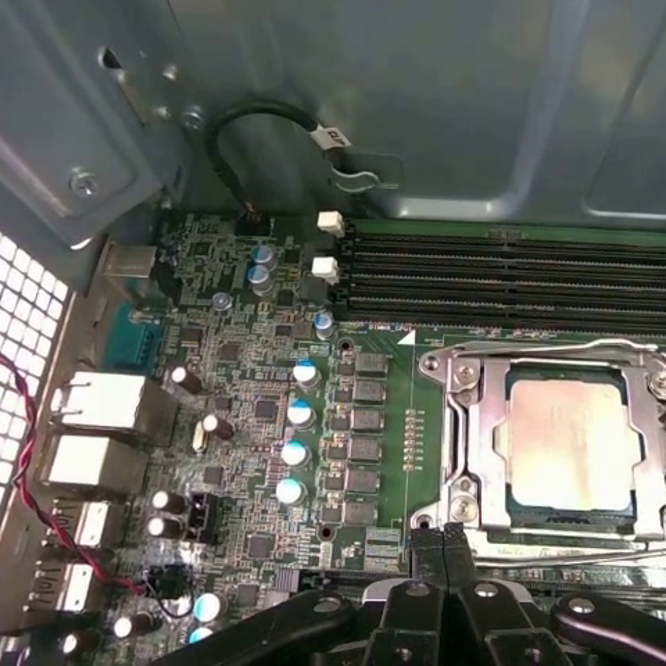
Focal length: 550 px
### Any idea how wide the thin silver metal cpu cover is?
4.8 centimeters

### The thin silver metal cpu cover is how far from the camera?
18.2 centimeters

